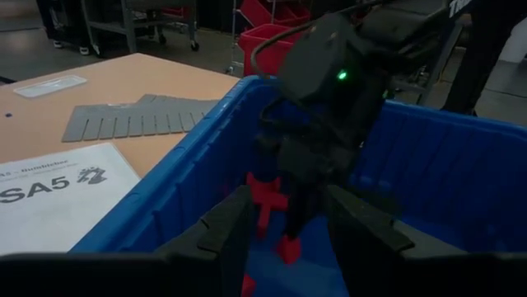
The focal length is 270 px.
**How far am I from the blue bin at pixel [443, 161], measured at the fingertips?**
14 in

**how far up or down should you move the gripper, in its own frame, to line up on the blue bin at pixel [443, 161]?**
down: 3 in

